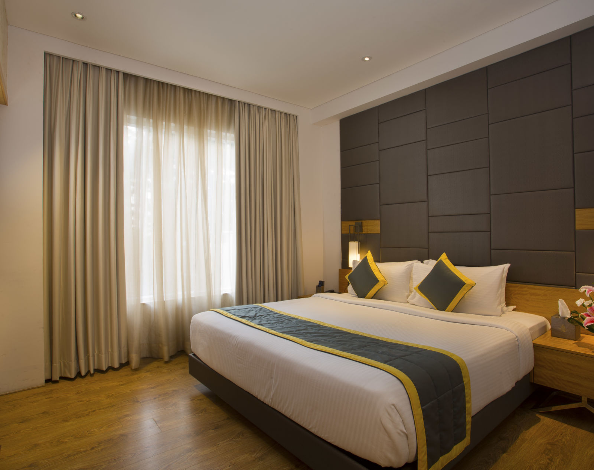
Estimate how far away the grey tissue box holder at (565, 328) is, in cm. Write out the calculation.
Edge pixels: (551, 327), (580, 327)
Physical span ≈ 21.1 cm
Span in the image = 580 − 551 = 29 px
Focal length ≈ 350 px
Depth = focal length × physical span ÷ span in the image = 350 × 21.1 ÷ 29 = 254.7 cm
